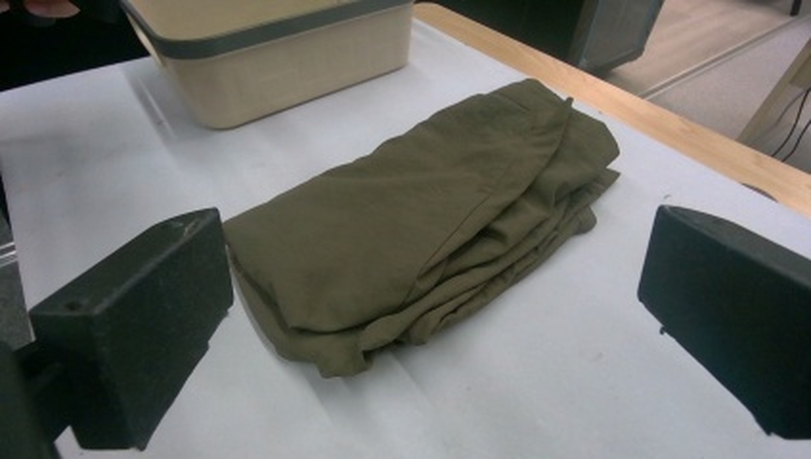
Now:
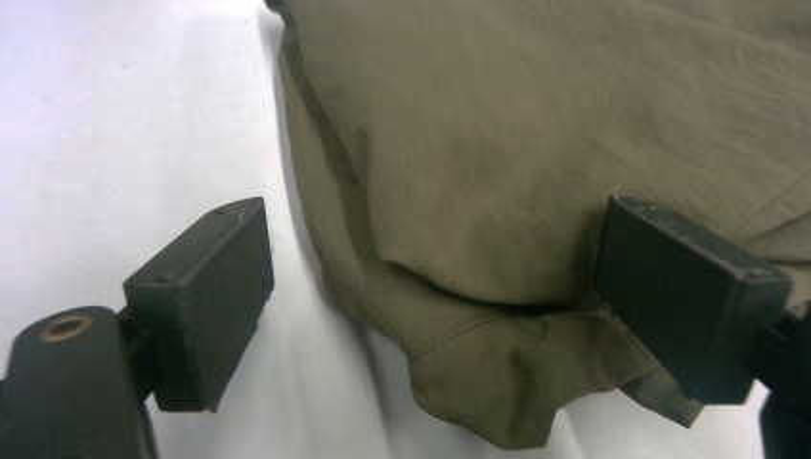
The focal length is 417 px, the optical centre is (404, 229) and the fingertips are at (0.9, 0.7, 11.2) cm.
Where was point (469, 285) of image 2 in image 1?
[329, 322]
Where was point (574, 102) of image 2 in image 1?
[366, 234]
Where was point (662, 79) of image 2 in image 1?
[403, 209]
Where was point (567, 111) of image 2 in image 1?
[363, 240]
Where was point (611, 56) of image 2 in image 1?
[381, 204]
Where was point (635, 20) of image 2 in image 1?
[385, 188]
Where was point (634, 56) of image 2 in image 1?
[390, 203]
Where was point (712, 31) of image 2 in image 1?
[420, 179]
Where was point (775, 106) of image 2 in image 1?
[448, 205]
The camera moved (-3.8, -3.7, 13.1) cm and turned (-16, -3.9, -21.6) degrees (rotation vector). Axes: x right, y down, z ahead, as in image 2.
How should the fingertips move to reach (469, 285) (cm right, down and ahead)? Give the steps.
In image 1: (329, 322)
Lens distortion: small
Corrected for the turn = (329, 322) rotated by (16, 3.9, 21.6) degrees = (352, 178)
Disparity in x = 352 - 469 = -117 px
Pixels from centre = 352 - 404 = -52 px
Depth = (focal length · move right - pixels from centre · move ahead) / disparity = (417 · (-3.8) - (-52) · 13.1) / (-117) = (-1584.6 - (-681.2)) / (-117) = -903.4 / (-117) = 7.7 cm
Right of the camera = (x - centre x) · depth / focal length = (469 - 404) · 7.7 / 417 = 1.2 cm
Down from the camera = (y - centre y) · depth / focal length = (285 - 229) · 7.7 / 417 = 1.0 cm
From the fingertips = (right, down, depth) - fingertips = (1.2, 1.0, 7.7) - (0.9, 0.7, 11.2) = (0.3, 0.3, -3.5) cm
Between the fingers? maybe
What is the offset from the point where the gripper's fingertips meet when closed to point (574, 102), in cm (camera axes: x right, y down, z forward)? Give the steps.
In image 1: (366, 234)
Lens distortion: small
Corrected for the turn = (366, 234) rotated by (16, 3.9, 21.6) degrees = (416, 108)
Disparity in x = 416 - 574 = -158 px
Pixels from centre = 416 - 404 = 12 px
Depth = (focal length · move right - pixels from centre · move ahead) / disparity = (417 · (-3.8) - 12 · 13.1) / (-158) = (-1584.6 - 157.2) / (-158) = -1741.8 / (-158) = 11.0 cm
Right of the camera = (x - centre x) · depth / focal length = (574 - 404) · 11.0 / 417 = 4.5 cm
Down from the camera = (y - centre y) · depth / focal length = (102 - 229) · 11.0 / 417 = -3.4 cm
From the fingertips = (right, down, depth) - fingertips = (4.5, -3.4, 11.0) - (0.9, 0.7, 11.2) = (3.6, -4.1, -0.2) cm
Between the fingers? no
